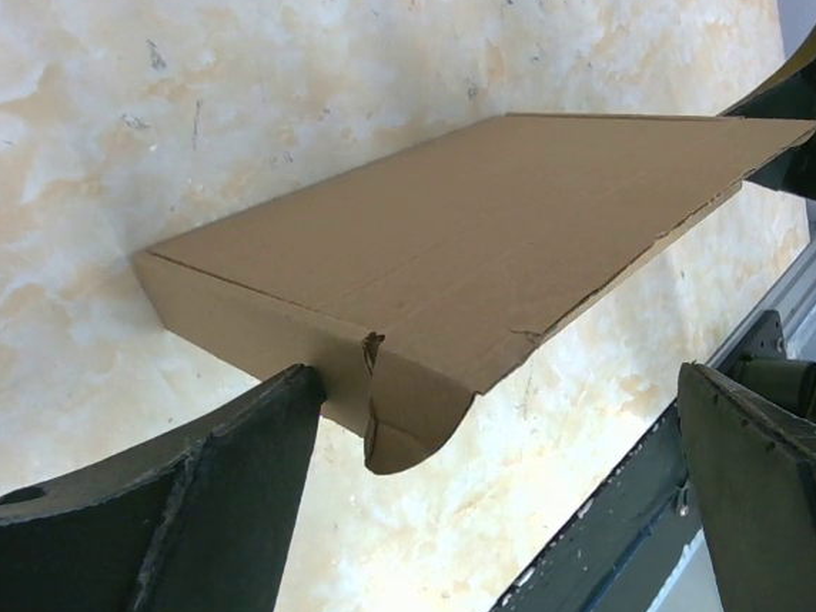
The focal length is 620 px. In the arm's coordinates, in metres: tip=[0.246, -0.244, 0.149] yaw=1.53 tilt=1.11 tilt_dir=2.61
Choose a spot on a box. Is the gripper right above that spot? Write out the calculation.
Box: at (397, 277)
Going straight down, the gripper lands at: (263, 357)
Offset right in the picture ≈ -0.014 m (measured in the arm's xy plane; from this camera angle, the point appears right of the landing spot)
Offset up in the picture ≈ 0.024 m
Picture right, in the arm's axes = (cos(yaw), sin(yaw)) = (cos(1.53), sin(1.53)) = (0.041, 0.999)
Picture up, in the arm's axes = (-sin(yaw), cos(yaw)) = (-0.999, 0.041)
Move = offset right × picture right + offset up × picture up = -0.014 × (0.041, 0.999) + 0.024 × (-0.999, 0.041) = (-0.025, -0.013) m
New position = tip + move = (0.246, -0.244) + (-0.025, -0.013) = (0.221, -0.257) m
Length of the move = √((-0.025)² + (-0.013)²) = 0.028 m
Lined up (within 0.02 m)? 0.028 ≥ 0.02, so no
